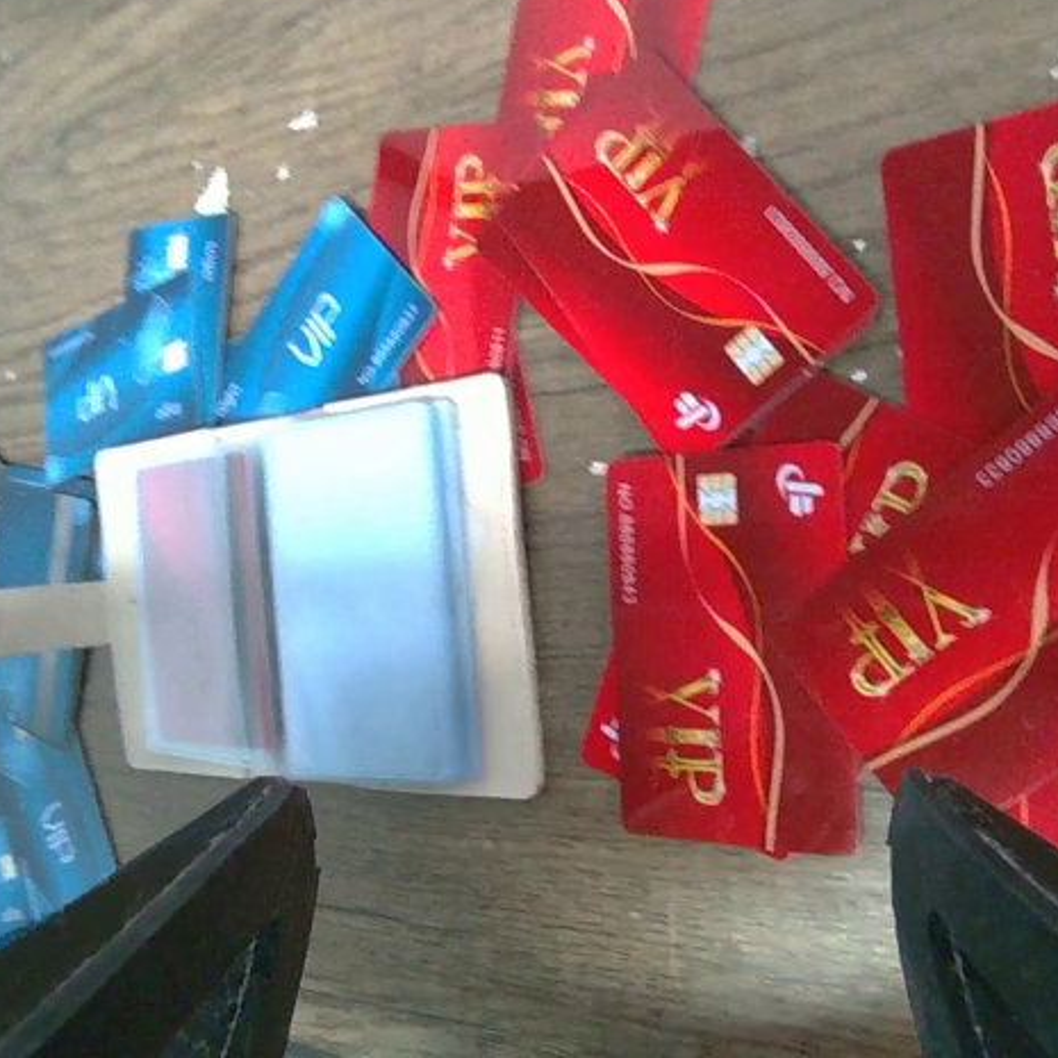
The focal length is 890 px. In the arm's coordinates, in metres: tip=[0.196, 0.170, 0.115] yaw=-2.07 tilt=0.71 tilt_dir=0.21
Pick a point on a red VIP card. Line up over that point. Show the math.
Red VIP card: at (1050, 228)
Where the gripper would land: (839, 713)
Gap right in the picture ≈ 0.043 m
Gap up in the picture ≈ 0.093 m
Picture right, in the arm's axes = (cos(yaw), sin(yaw)) = (cos(-2.07), sin(-2.07)) = (-0.479, -0.878)
Picture up, in the arm's axes = (-sin(yaw), cos(yaw)) = (0.878, -0.479)
Move = gap right * picture right + gap up * picture up = 0.043 * (-0.479, -0.878) + 0.093 * (0.878, -0.479) = (0.061, -0.082) m
Target = tip + move = (0.196, 0.170) + (0.061, -0.082) = (0.257, 0.088) m
Distance to move = sqrt(0.061^2 + (-0.082)^2) = 0.102 m
Already lined up (within 0.02 m)? 0.102 >= 0.02, so no
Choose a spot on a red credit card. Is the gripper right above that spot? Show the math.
Red credit card: at (690, 278)
Where the gripper would land: (839, 713)
Gap right in the picture ≈ -0.030 m
Gap up in the picture ≈ 0.094 m
Picture right, in the arm's axes = (cos(yaw), sin(yaw)) = (cos(-2.07), sin(-2.07)) = (-0.479, -0.878)
Picture up, in the arm's axes = (-sin(yaw), cos(yaw)) = (0.878, -0.479)
Move = gap right * picture right + gap up * picture up = -0.030 * (-0.479, -0.878) + 0.094 * (0.878, -0.479) = (0.097, -0.019) m
Target = tip + move = (0.196, 0.170) + (0.097, -0.019) = (0.293, 0.151) m
Distance to move = sqrt(0.097^2 + (-0.019)^2) = 0.099 m
Lined up (within 0.02 m)? 0.099 >= 0.02, so no
